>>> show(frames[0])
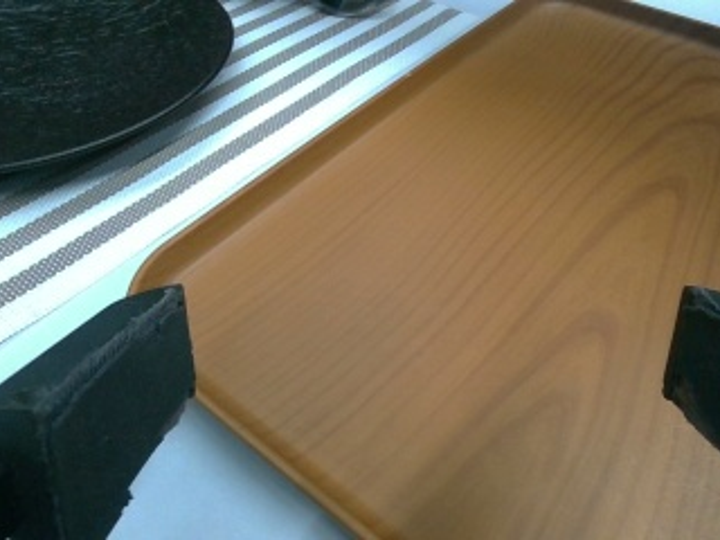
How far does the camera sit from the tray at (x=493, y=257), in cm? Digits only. 19.8
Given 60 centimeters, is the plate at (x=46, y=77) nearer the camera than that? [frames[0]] yes
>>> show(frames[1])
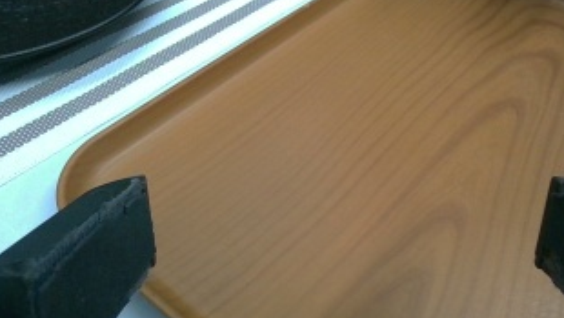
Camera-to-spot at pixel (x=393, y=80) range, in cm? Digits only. 23.6
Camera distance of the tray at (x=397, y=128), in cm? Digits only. 21.0
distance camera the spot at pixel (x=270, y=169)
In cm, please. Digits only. 18.8
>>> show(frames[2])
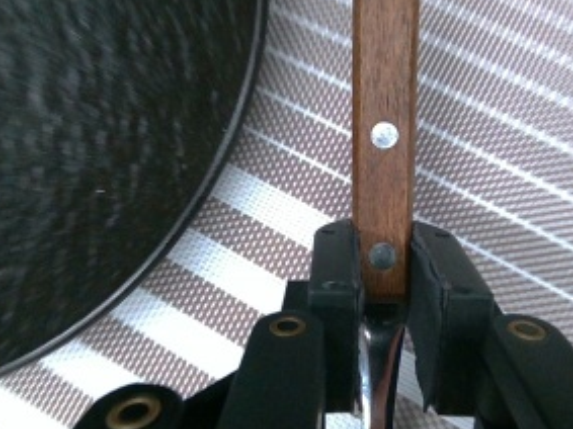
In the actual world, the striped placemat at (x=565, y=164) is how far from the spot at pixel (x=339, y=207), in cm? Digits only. 6.8
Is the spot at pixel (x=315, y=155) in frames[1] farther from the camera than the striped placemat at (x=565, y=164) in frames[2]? yes
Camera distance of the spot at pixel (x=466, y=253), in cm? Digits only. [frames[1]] 16.4
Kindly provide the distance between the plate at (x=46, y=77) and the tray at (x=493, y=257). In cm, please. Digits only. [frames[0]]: 25.5
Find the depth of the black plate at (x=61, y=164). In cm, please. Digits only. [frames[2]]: 13.8
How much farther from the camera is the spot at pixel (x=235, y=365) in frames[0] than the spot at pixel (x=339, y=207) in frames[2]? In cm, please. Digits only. 3.6
